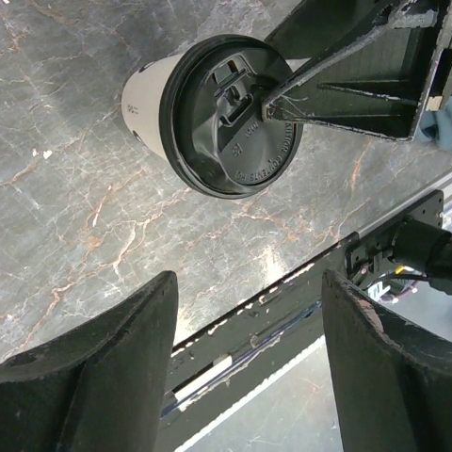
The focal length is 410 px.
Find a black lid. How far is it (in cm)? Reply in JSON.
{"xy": [231, 151], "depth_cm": 21.7}
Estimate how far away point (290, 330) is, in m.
0.482
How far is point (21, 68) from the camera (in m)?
0.251
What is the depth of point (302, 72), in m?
0.198
